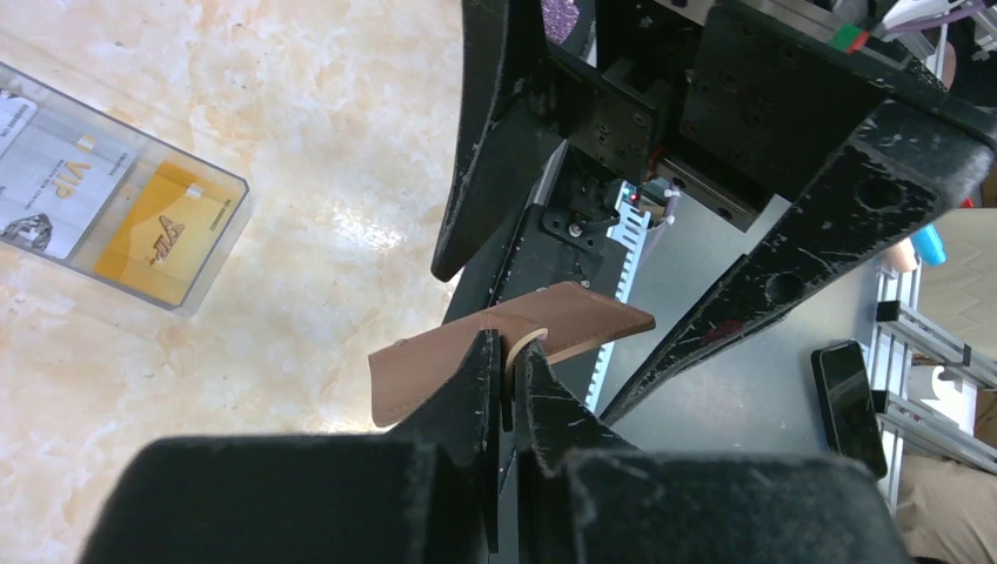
To get to the brown leather sheath at (569, 316), must the dark phone at (849, 422) move right or left in the picture? Answer: left
Which horizontal direction in the frame leads the yellow card at (154, 255) to the brown leather sheath at (569, 316)? Answer: right
Camera-relative depth: does the dark phone at (849, 422) move closer or farther to get to the brown leather sheath at (569, 316)? Answer: closer
Relative to the camera, is the yellow card at (154, 255) closer or farther than the brown leather sheath at (569, 316)? Answer: farther
Within the camera frame, is the brown leather sheath at (569, 316) situated up or down from the dark phone at (849, 422)? Answer: up
in the picture, is the dark phone at (849, 422) down or up relative to the yellow card at (154, 255)? Answer: down
